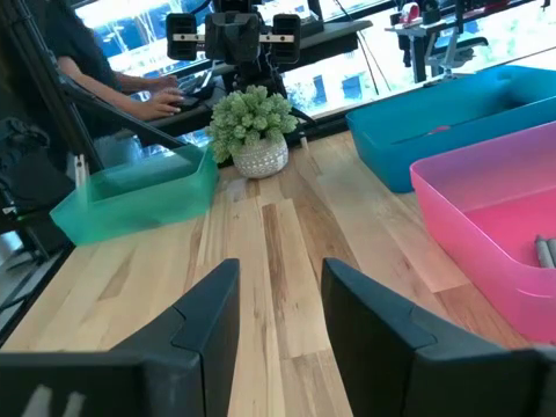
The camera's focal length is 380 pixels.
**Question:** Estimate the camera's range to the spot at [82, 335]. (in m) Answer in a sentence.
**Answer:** The distance between the camera and the spot at [82, 335] comes out to 0.379 m.

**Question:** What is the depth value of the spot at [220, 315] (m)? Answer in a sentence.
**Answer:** From the lens, the spot at [220, 315] is about 0.069 m away.

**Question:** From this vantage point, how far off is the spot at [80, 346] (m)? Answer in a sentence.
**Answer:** The estimated depth of the spot at [80, 346] from the camera is 0.363 m.

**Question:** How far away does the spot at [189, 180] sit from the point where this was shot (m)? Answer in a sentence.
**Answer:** Measured from the camera, the spot at [189, 180] is 0.540 m away.

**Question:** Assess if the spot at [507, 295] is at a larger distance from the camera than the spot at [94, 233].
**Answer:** No.

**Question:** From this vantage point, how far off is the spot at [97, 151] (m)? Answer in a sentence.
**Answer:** From where the picture was taken, the spot at [97, 151] is about 0.727 m away.

